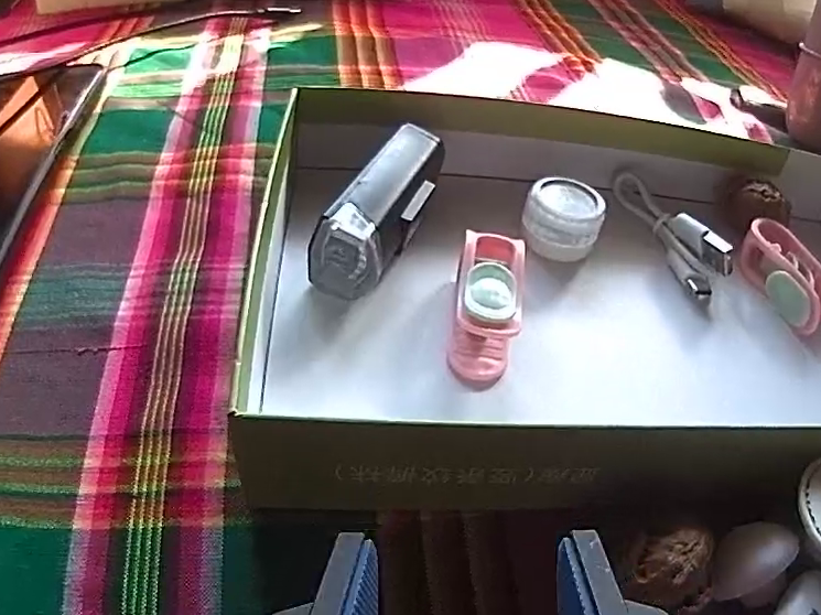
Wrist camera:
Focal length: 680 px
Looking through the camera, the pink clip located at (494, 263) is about 19.7 centimeters away.
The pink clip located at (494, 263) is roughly 1.8 centimeters across.
